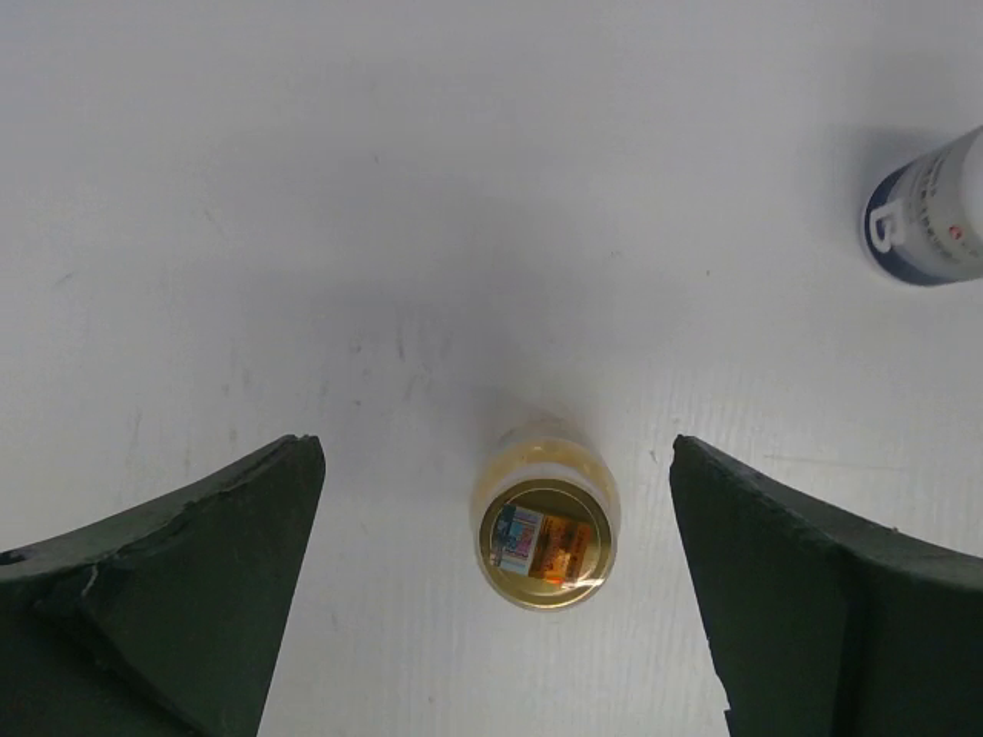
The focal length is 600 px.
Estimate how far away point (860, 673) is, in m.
0.069
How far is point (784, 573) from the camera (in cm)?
8.8
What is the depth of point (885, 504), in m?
0.251
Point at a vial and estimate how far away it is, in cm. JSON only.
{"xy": [923, 214], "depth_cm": 20.3}
